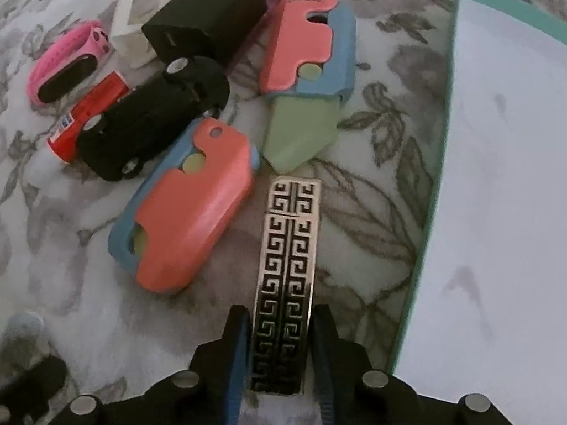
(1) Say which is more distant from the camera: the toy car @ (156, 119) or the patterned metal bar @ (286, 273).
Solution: the toy car
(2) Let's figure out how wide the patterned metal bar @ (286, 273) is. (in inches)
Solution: around 0.8 in
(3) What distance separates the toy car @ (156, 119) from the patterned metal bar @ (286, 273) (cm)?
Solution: around 8.7 cm
